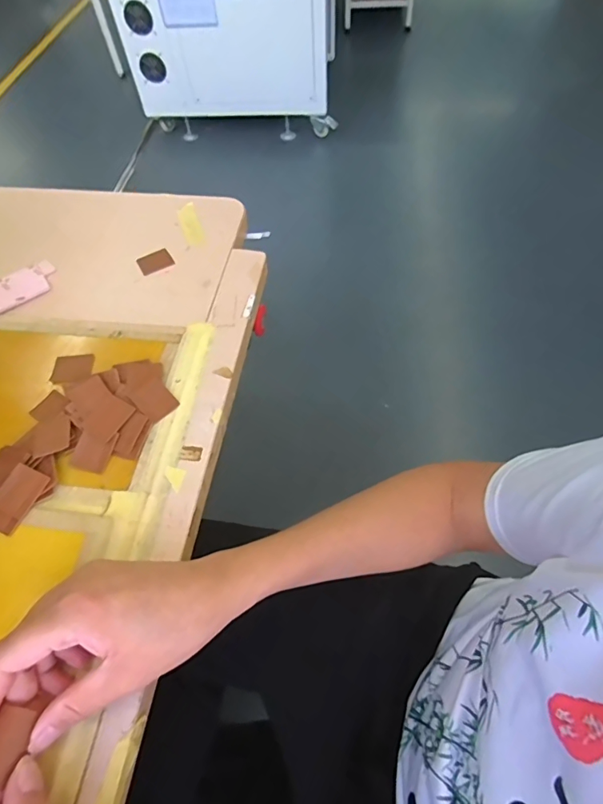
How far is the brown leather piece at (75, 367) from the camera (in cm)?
45.6
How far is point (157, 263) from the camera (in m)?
0.536
